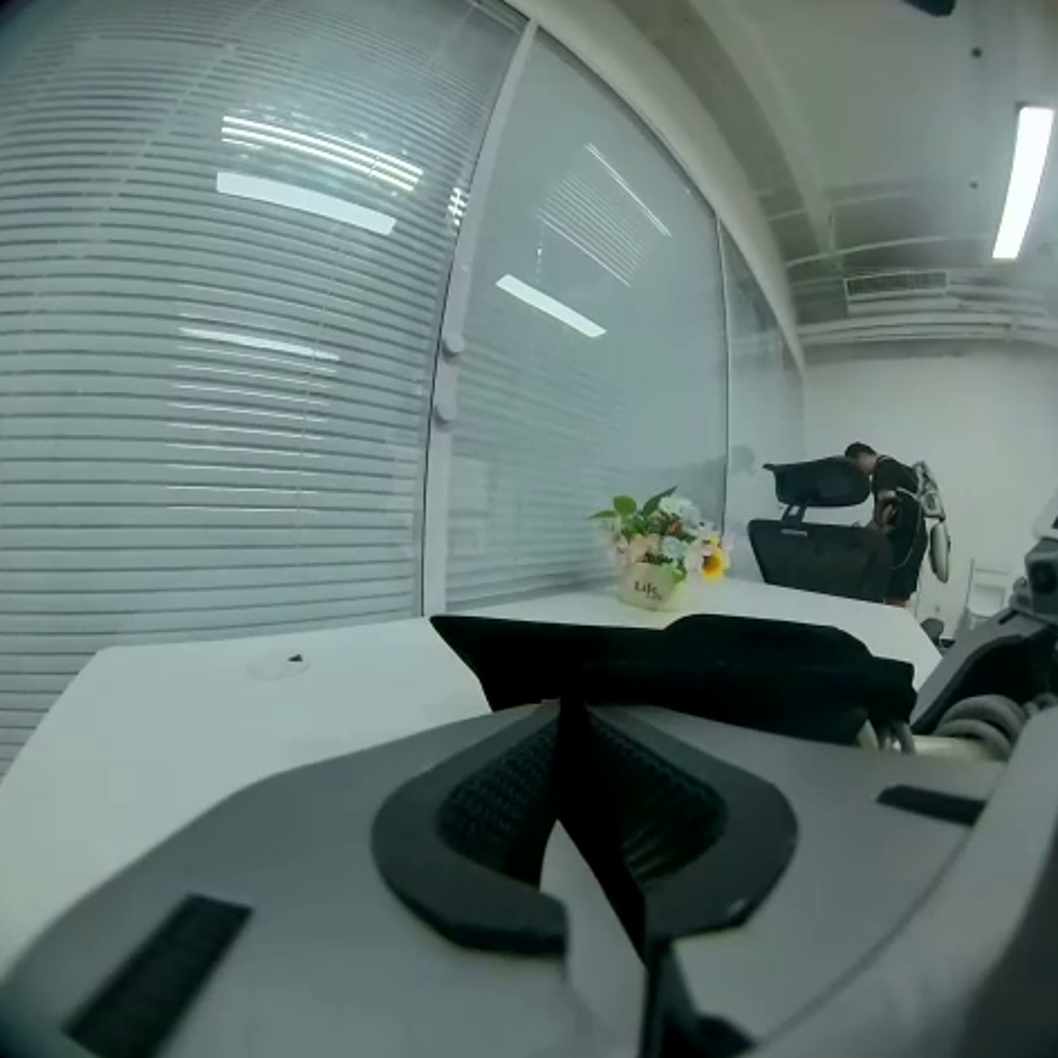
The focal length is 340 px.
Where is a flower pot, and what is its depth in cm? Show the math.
Position in the image: (653, 588)
Edge pixels: (622, 579), (685, 595)
Size in pixels = √((685 - 622)² + (595 - 579)²) = 65 px
Real size ≈ 11.0 cm
Distance = focal length × real size / size in pixels = 340 × 11.0 / 65 = 57.5 cm
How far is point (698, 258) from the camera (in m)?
1.02
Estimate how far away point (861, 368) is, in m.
2.30
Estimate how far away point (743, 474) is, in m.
1.32
